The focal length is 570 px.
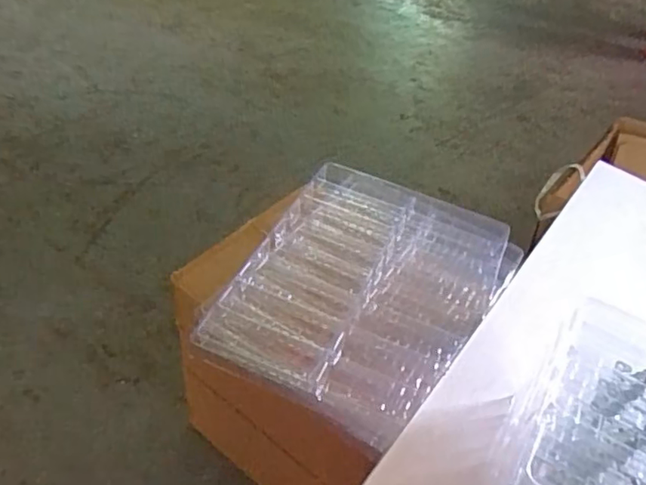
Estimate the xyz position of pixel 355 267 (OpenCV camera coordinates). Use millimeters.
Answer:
(51, 38, 881)

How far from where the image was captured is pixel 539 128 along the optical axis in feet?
6.93

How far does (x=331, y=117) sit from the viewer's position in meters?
2.17

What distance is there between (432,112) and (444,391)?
187.0 cm

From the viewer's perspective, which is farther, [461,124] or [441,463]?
[461,124]

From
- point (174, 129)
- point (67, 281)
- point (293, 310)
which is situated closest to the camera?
point (293, 310)

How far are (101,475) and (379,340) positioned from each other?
738 mm

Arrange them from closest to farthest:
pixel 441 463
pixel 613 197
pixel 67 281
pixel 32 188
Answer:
pixel 441 463 < pixel 613 197 < pixel 67 281 < pixel 32 188

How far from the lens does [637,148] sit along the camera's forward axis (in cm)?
143.2

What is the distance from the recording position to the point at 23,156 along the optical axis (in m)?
1.79

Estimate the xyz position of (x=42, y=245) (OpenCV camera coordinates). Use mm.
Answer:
(-758, 7, 1584)

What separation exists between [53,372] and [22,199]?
0.61 metres

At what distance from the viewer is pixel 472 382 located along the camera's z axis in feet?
1.68

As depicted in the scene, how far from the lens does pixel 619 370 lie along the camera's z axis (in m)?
0.40

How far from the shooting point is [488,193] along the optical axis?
203.3cm

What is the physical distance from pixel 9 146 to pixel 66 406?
0.97m

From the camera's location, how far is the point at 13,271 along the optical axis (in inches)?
60.19

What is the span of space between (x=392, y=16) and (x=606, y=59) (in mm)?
973

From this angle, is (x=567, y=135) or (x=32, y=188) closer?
(x=32, y=188)

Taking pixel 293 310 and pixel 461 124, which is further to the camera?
pixel 461 124

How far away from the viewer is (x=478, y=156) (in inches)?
80.95

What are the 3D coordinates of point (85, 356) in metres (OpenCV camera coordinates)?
(-0.554, 0.266, 1.361)

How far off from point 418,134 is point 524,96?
19.23 inches
